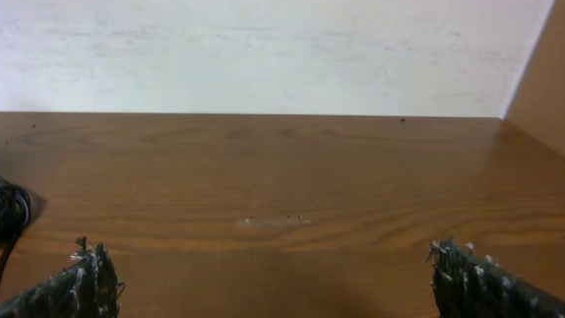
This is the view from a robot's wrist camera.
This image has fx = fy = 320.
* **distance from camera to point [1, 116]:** 54.7 cm
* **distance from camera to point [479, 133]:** 60.5 cm
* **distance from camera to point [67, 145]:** 47.7 cm
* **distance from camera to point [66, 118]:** 55.8 cm
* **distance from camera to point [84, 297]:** 7.7 cm
